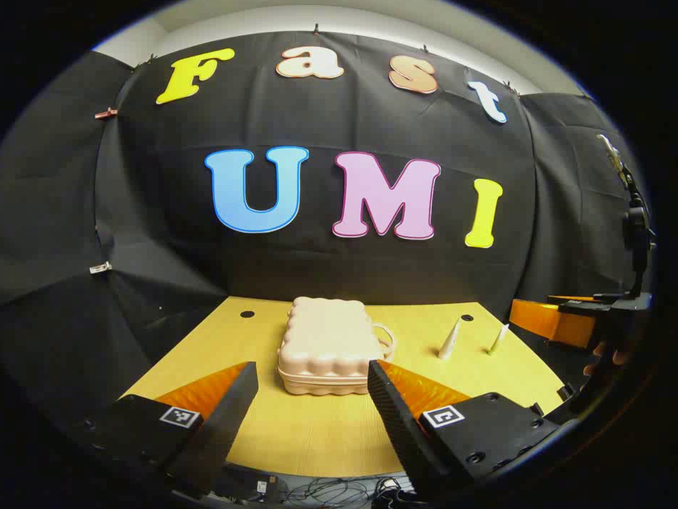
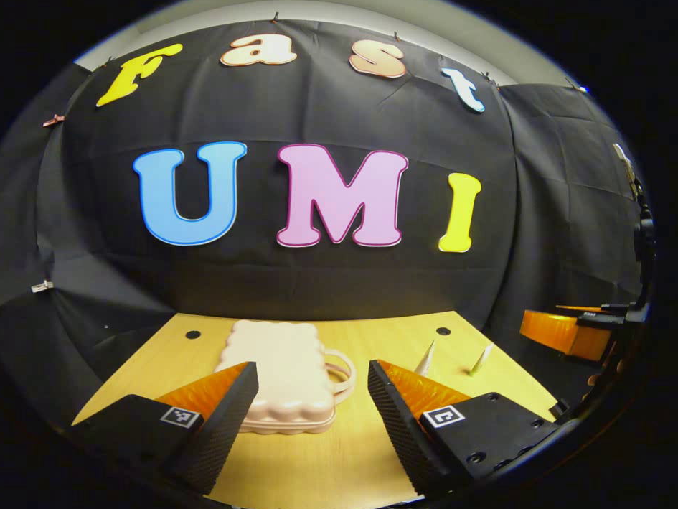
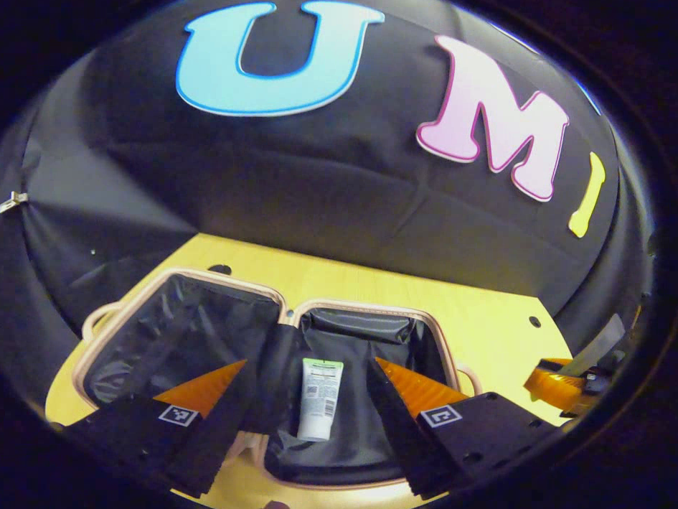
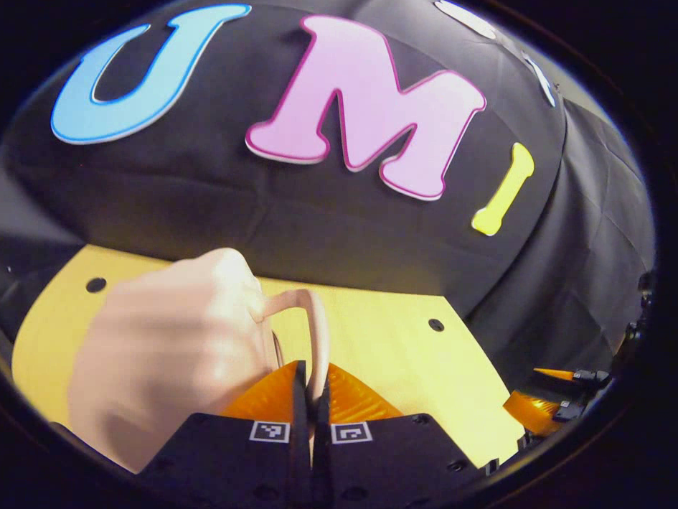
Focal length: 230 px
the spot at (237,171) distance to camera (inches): 13
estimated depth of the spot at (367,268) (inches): 24
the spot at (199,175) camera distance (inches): 12
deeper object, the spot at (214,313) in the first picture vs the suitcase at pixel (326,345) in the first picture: spot at (214,313) in the first picture
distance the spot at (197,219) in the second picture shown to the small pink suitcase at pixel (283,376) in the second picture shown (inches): 19
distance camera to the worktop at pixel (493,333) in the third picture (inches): 17
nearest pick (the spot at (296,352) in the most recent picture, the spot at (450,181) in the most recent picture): spot at (296,352) in the most recent picture
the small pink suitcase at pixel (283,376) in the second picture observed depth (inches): 14
